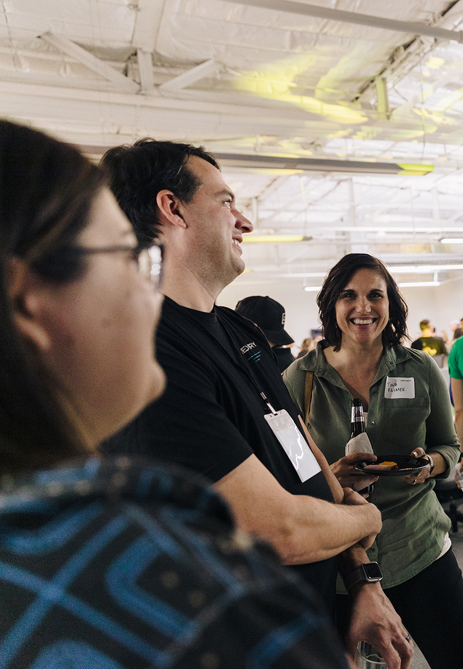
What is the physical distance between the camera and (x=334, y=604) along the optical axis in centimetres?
110

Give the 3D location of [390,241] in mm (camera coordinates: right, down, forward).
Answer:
(4697, -2763, 13141)

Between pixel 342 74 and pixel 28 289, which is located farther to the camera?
pixel 342 74

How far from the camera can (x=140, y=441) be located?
2.64 ft

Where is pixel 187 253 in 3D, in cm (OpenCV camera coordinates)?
(-12, -21, 117)

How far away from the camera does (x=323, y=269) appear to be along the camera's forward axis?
45.7ft

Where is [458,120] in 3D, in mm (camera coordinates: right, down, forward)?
(2982, -2820, 5844)

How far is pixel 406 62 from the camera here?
16.9 feet

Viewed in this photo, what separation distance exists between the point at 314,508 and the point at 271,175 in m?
9.01

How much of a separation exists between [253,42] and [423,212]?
936 centimetres

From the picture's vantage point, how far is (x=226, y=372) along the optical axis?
98 centimetres

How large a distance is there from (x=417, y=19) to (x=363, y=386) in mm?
4652

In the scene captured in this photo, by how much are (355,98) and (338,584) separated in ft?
21.4

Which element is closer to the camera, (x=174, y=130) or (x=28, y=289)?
(x=28, y=289)

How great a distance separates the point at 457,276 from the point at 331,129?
13.0 metres

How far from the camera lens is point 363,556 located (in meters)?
1.16

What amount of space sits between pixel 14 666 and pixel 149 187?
1.12 metres

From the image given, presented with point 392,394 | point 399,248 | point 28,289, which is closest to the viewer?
point 28,289

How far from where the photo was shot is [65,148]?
0.46 metres

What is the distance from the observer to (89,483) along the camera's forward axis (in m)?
0.31

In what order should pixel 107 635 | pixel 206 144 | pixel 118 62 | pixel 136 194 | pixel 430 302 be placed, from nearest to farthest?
pixel 107 635 < pixel 136 194 < pixel 118 62 < pixel 206 144 < pixel 430 302

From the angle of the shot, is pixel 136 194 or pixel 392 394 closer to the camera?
pixel 136 194

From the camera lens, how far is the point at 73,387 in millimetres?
407
